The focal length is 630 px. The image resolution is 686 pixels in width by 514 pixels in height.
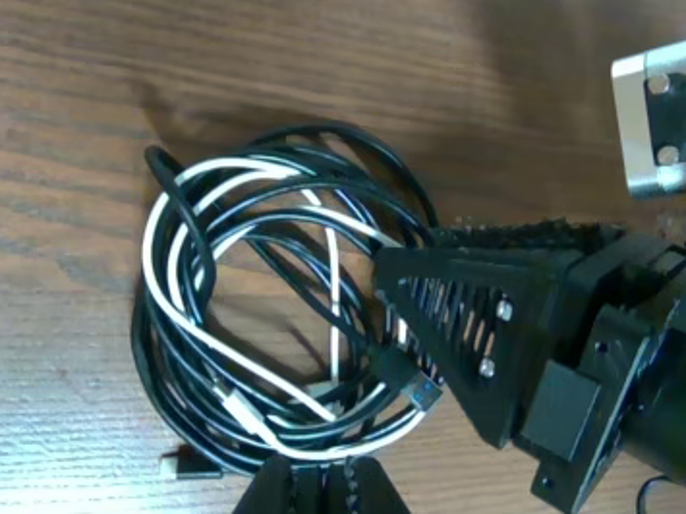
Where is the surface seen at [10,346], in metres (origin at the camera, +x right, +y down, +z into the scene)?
(-0.125, 0.034, 0.230)

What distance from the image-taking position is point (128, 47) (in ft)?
0.813

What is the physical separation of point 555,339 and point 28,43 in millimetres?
214

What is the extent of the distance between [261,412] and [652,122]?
17.1 centimetres

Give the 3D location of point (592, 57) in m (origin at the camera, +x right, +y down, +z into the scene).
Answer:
(0.133, -0.107, 0.341)

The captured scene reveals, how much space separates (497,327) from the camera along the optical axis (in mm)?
195

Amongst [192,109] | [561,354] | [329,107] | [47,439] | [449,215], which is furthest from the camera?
[449,215]

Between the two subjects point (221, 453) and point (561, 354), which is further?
point (221, 453)

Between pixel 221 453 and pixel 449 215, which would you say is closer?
pixel 221 453

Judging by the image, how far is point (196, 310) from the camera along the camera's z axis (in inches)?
9.48

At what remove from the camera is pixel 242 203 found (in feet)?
0.811

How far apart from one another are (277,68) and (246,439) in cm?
15.6

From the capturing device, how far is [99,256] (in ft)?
0.797

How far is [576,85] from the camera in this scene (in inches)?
13.27

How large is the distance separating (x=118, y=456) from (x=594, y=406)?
0.179 metres

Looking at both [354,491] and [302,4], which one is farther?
[302,4]

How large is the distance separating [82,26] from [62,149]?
0.160ft

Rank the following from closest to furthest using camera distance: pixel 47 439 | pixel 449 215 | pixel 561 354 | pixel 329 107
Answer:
pixel 561 354 → pixel 47 439 → pixel 329 107 → pixel 449 215

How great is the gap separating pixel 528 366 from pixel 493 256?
3.6cm

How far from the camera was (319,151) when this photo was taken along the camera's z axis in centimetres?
26.7

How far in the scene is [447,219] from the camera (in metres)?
0.305

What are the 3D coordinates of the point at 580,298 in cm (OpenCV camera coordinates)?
(6.7, 1.2, 17.9)

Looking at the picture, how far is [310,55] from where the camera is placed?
0.278 meters
